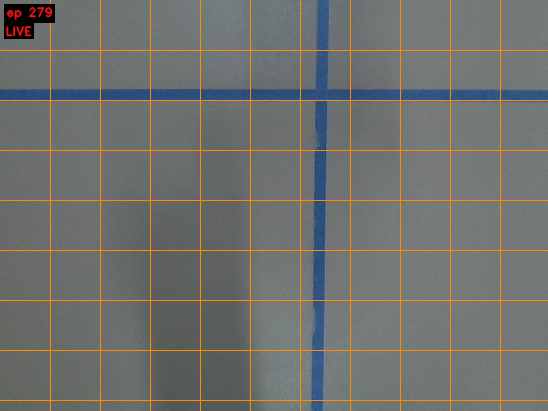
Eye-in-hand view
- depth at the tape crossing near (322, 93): 33.9 cm.
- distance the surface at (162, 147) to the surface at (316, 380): 24.1 cm.
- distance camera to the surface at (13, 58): 34.5 cm.
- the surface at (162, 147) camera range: 34.2 cm.
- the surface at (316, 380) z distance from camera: 34.2 cm.
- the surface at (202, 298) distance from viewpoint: 34.3 cm.
